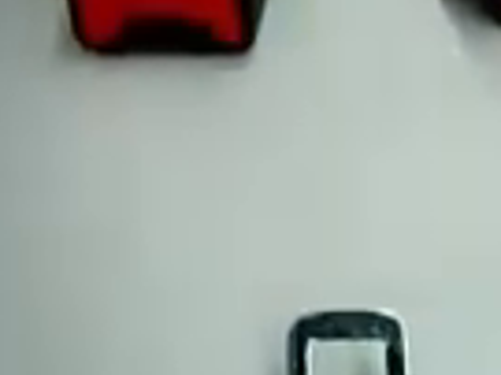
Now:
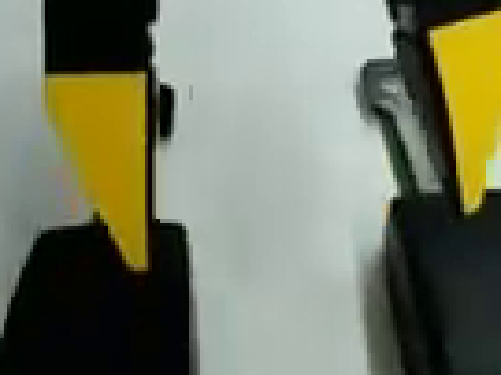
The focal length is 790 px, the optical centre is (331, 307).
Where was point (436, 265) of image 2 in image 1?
out of view
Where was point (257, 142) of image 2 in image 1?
out of view
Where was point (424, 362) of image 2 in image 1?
out of view
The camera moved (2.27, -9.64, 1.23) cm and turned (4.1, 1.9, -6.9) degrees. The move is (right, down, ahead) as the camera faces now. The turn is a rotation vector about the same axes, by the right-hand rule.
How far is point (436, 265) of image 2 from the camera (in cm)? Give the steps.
Match in image 1: out of view, so can't triangulate
Estimated depth ≈ 20.6 cm
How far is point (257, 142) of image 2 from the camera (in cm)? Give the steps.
Match in image 1: out of view, so can't triangulate
Estimated depth ≈ 27.2 cm
